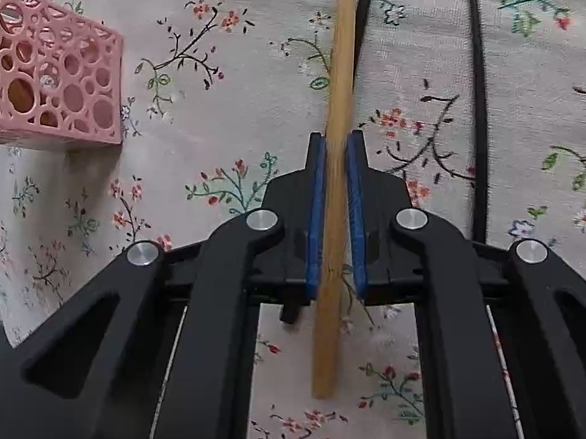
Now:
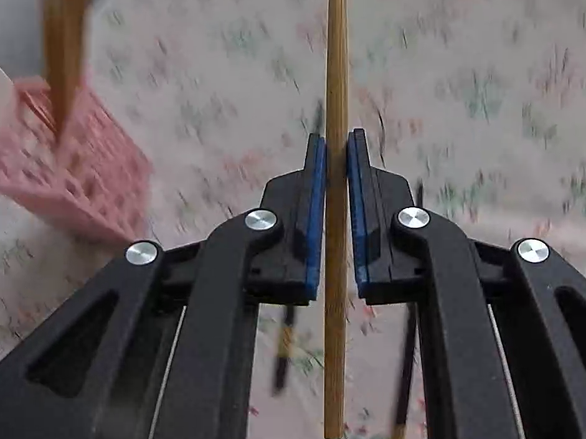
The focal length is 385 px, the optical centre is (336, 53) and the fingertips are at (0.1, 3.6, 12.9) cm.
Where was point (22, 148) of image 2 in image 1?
out of view
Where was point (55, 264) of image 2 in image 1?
[58, 192]
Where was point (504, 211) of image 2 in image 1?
out of view
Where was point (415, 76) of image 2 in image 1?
out of view
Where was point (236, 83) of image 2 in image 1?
out of view
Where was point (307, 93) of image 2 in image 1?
out of view
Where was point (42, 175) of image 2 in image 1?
out of view
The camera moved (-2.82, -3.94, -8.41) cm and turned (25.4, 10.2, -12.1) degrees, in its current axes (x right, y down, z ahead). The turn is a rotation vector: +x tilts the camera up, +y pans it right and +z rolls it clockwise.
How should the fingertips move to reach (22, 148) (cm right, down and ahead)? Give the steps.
In image 1: out of view, so can't triangulate
Estimated depth ≈ 18.2 cm
Right of the camera ≈ -20.4 cm
Down from the camera ≈ 6.2 cm
Offset = (right, down, depth) − fingertips = (-20.4, 6.2, 18.2) − (0.1, 3.6, 12.9) = (-20.5, 2.6, 5.3) cm
Between the fingers? no
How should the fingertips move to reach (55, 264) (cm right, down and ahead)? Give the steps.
In image 1: (58, 192)
Lens distortion: significant, but it mostly cancels in the depth
With the camera's turn undone = (58, 192) rotated by (-25.4, -10.2, 12.1) degrees = (-248, 384)
Parallax in x = -248 − 55 = -303 px
Pixels from centre = -248 − 336 = -584 px
Depth = (focal length × move right − pixels from centre × move ahead) ÷ parallax = (385 × (-2.82) − (-584) × (-8.41)) ÷ (-303) = (-1085.7 − 4911.44) ÷ (-303) = -5997.14 ÷ (-303) = 19.8 cm
Right of the camera ≈ -21.2 cm
Down from the camera ≈ 16.0 cm
Offset = (right, down, depth) − fingertips = (-21.2, 16.0, 19.8) − (0.1, 3.6, 12.9) = (-21.3, 12.4, 6.9) cm
Between the fingers? no
